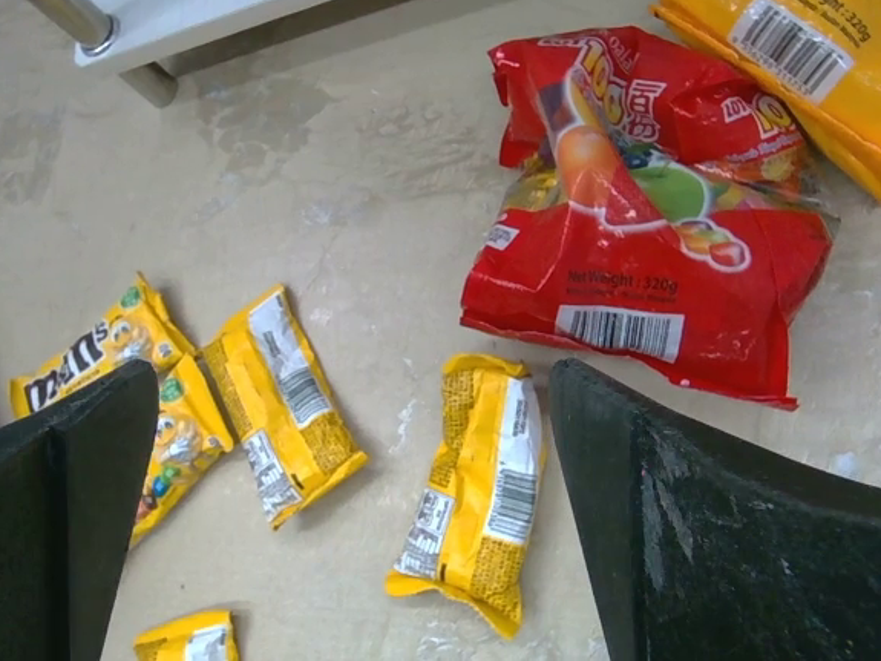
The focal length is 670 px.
Input: With fingers that open to 300mm, is the red candy bag near (651,261) narrow enough for the gripper to close around it?
Output: Yes
Input: Would moving the red candy bag near (651,261) left or right bring it to the horizontal centre of the image?
Output: Left
